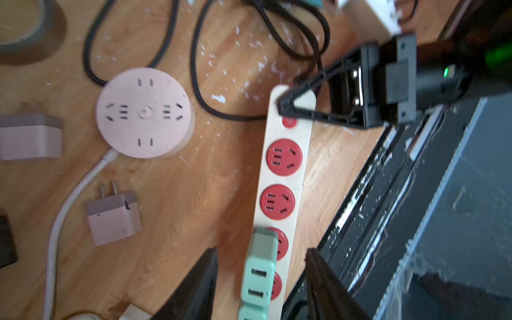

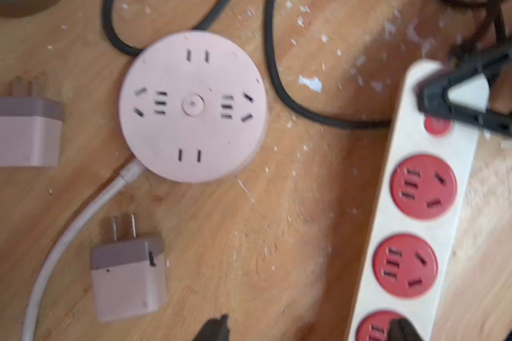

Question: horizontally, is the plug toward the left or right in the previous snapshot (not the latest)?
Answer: left

